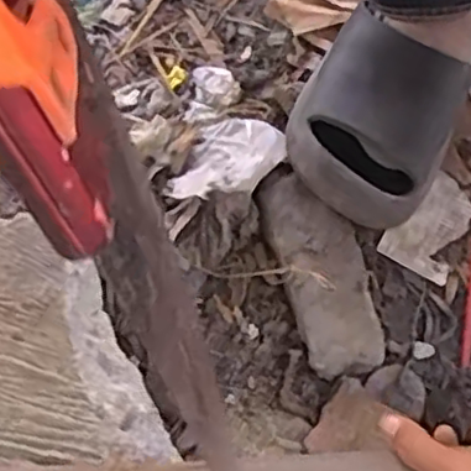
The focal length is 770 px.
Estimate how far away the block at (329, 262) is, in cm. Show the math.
Opposite edges: (285, 170), (359, 375)
Real size ≈ 16.1 cm
Size in pixels = √((359 - 285)² + (375 - 170)²) = 218 px
Distance from the camera = focal length × real size / size in pixels = 770 × 16.1 / 218 = 56.9 cm
